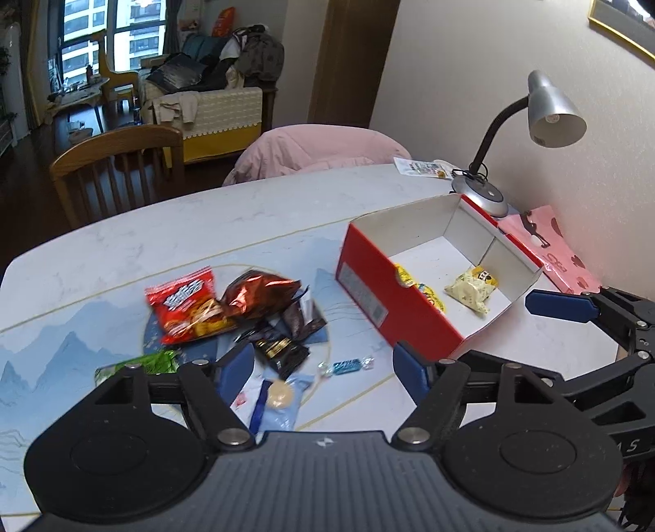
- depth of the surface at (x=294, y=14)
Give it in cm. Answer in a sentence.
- The z-distance from the camera to the surface at (x=294, y=14) is 147.4 centimeters.
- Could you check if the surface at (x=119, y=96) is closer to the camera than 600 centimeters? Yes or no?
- yes
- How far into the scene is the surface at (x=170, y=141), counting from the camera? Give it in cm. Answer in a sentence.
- In camera coordinates, the surface at (x=170, y=141) has a depth of 78.0 centimeters.
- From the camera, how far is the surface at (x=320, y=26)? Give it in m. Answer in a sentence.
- The range from the camera to the surface at (x=320, y=26) is 1.626 meters.
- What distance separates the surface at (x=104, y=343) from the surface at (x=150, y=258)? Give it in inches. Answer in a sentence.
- The surface at (x=104, y=343) and the surface at (x=150, y=258) are 6.4 inches apart.
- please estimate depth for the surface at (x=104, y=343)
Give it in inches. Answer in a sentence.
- The surface at (x=104, y=343) has a depth from the camera of 12.7 inches.
